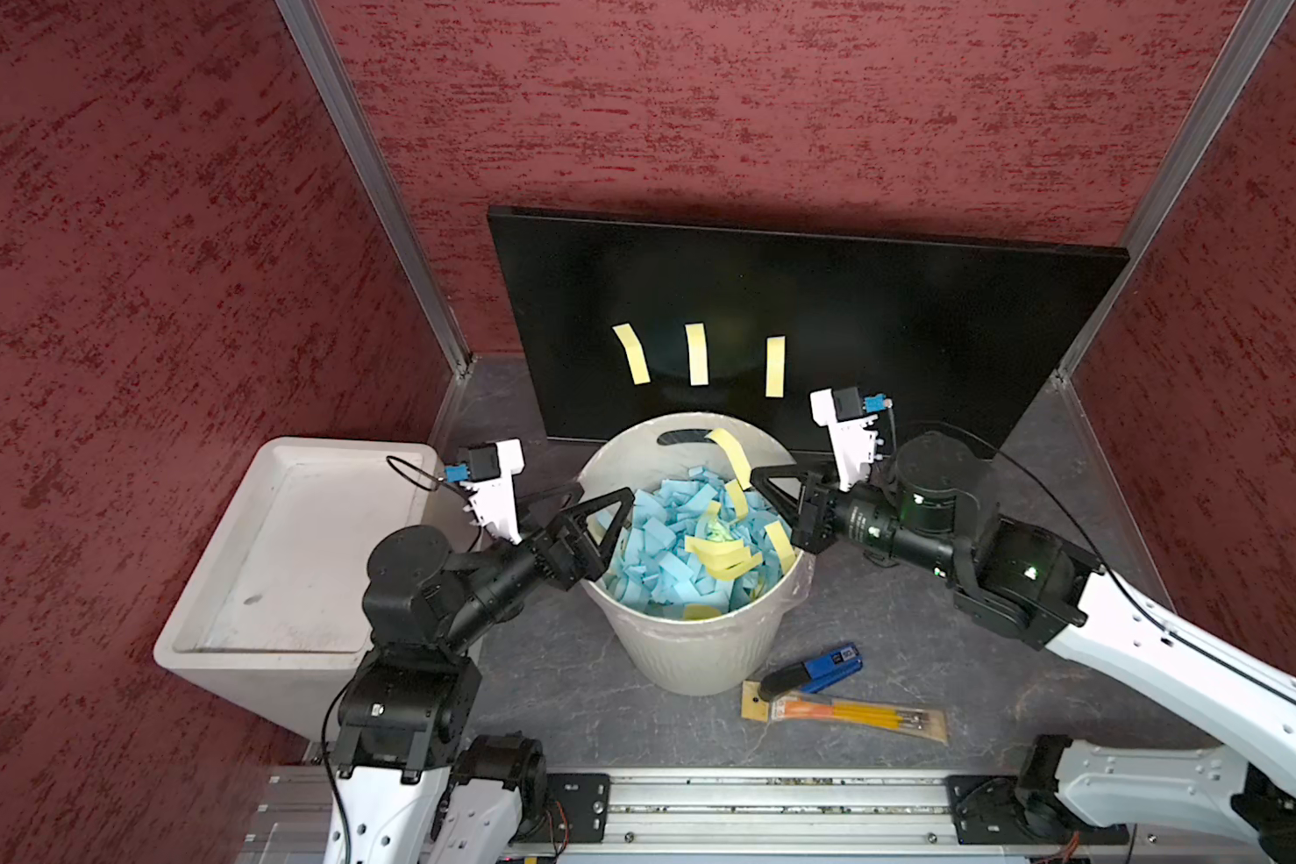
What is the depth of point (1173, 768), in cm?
54.6
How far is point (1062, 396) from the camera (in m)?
1.223
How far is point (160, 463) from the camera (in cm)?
61.8
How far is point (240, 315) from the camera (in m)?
0.717
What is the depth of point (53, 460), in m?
0.522
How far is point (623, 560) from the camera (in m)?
0.752
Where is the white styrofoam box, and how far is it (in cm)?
(269, 623), 65.3 cm
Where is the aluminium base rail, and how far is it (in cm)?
(851, 810), 76.7 cm
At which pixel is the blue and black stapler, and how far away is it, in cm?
(818, 673), 86.6 cm
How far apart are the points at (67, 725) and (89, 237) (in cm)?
41.7
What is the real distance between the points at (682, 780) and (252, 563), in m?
0.555
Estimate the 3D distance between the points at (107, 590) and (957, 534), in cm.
73.6
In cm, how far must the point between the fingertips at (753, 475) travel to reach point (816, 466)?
7.9
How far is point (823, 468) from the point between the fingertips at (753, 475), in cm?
8.4
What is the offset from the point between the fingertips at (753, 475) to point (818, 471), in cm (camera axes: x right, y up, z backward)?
5.6, 1.0, 6.3
